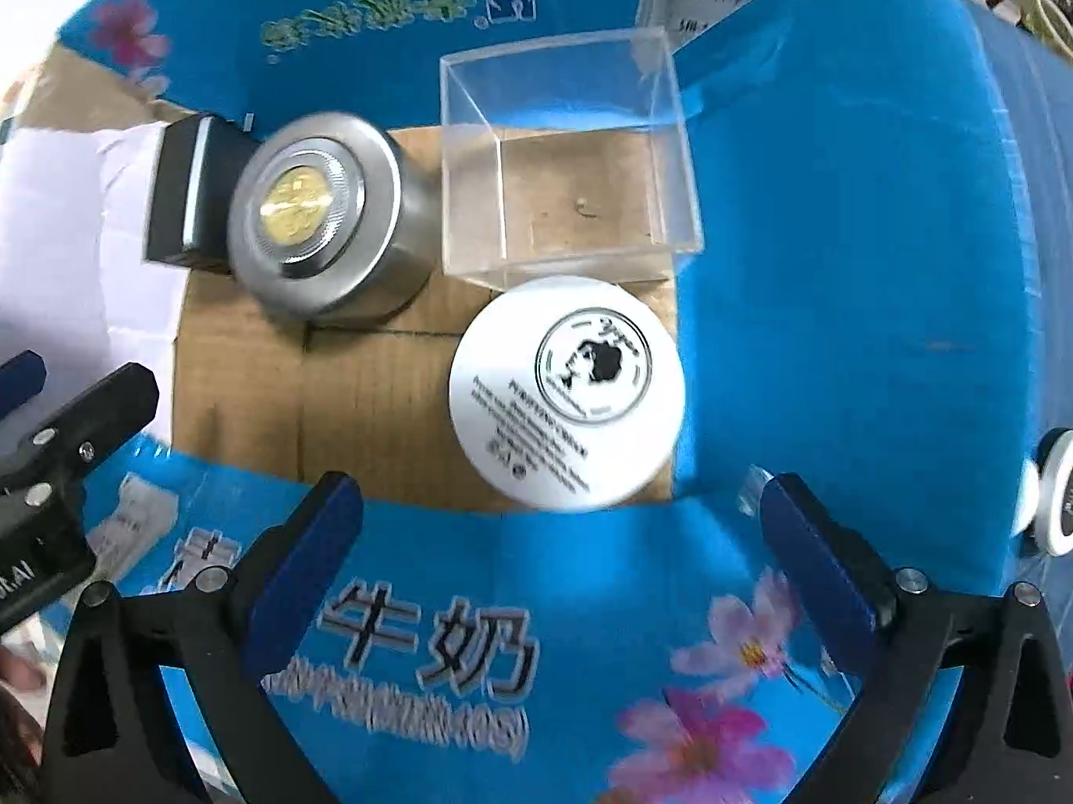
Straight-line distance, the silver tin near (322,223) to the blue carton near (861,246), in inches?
approximately 6.1 in
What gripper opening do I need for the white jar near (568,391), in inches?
approximately 3.0 in
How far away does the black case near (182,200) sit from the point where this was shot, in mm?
approximately 139 mm
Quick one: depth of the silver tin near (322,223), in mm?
approximately 138 mm
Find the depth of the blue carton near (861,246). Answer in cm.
approximately 9.7 cm
